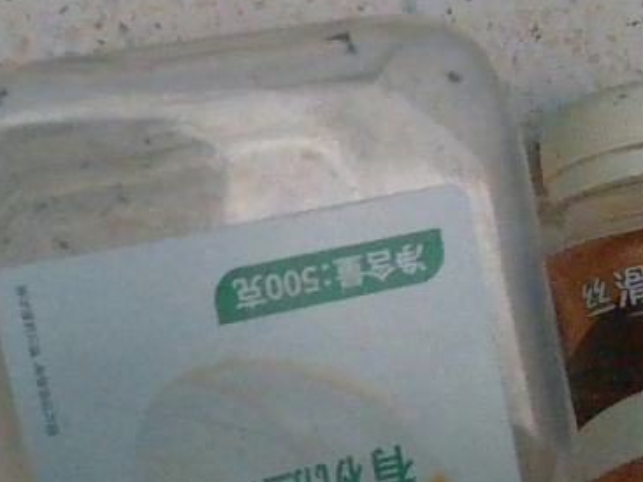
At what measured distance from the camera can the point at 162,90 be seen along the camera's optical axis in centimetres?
9.0

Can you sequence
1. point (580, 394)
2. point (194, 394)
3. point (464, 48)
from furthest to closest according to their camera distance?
point (464, 48), point (580, 394), point (194, 394)

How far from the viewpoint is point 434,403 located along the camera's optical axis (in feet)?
0.292

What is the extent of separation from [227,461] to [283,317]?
0.019 metres

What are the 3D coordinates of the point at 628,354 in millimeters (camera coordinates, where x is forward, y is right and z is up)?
(123, 53, -20)

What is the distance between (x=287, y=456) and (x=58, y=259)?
0.037m

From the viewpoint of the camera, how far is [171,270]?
0.268 feet

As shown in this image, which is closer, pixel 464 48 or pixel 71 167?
pixel 71 167

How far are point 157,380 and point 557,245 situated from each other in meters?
0.092

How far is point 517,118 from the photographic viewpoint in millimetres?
157

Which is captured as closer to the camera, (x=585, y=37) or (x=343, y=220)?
(x=343, y=220)

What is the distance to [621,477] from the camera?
11.6 cm

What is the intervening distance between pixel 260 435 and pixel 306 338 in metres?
0.013

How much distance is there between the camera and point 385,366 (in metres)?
0.088

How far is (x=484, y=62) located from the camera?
153mm

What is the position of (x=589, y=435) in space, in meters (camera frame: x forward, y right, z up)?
(0.122, 0.047, -0.034)

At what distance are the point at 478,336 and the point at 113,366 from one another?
0.154 feet

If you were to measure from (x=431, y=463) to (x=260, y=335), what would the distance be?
2.8cm

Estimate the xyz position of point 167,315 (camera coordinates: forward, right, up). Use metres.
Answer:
(0.081, -0.019, -0.009)

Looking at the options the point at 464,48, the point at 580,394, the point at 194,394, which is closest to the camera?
the point at 194,394

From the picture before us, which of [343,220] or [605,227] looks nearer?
[343,220]

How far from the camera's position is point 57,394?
3.01 inches

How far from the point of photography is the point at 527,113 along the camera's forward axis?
0.518 ft
